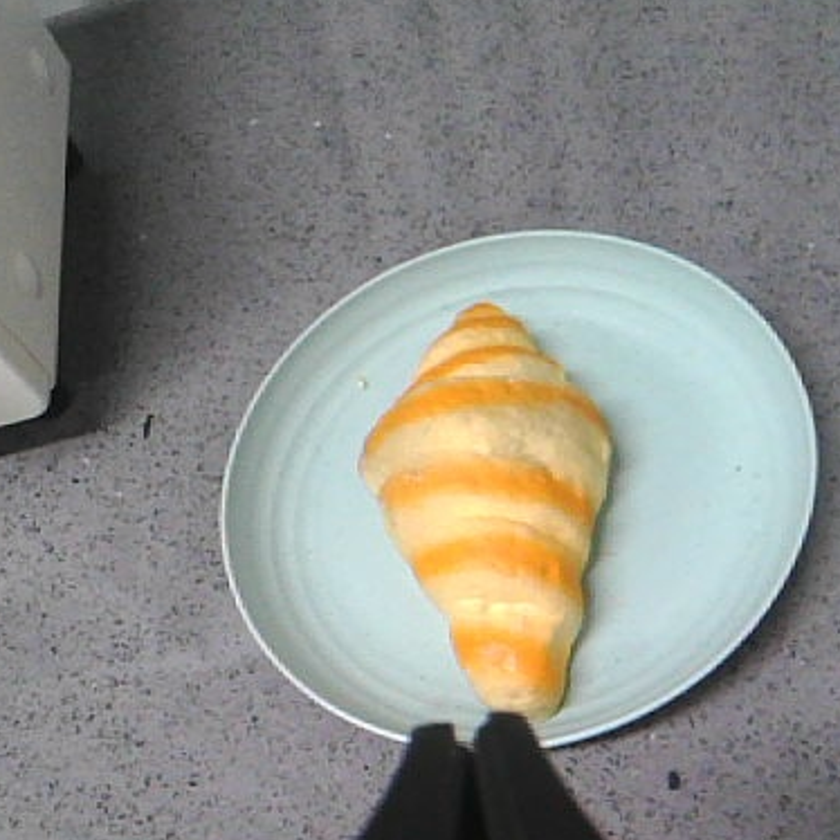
If you stood in front of the camera, facing it, which way, left or right, would you turn your head to look straight at the plate located at (x=695, y=385)? Left
If the image were cropped to keep only x >= width / 2, would the part of the plate located at (x=695, y=385) be cut out? No
